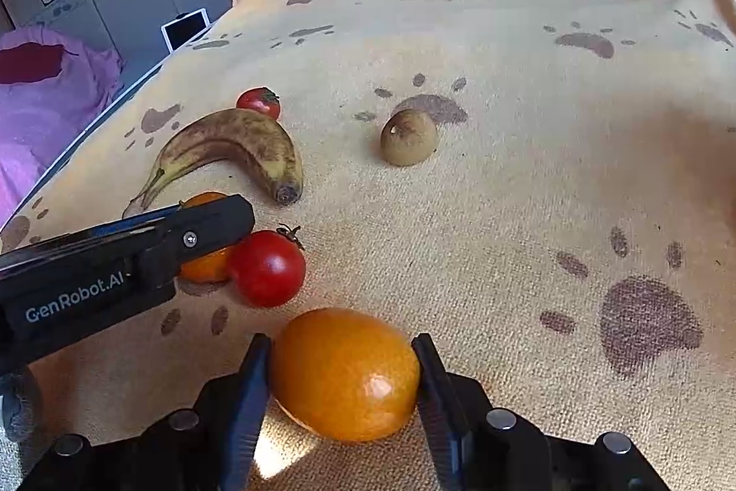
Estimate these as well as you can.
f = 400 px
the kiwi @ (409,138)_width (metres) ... 0.028
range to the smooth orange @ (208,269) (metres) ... 0.161
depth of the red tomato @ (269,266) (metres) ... 0.147
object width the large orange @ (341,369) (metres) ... 0.041
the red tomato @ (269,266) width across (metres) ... 0.029
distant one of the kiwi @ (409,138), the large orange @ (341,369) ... kiwi
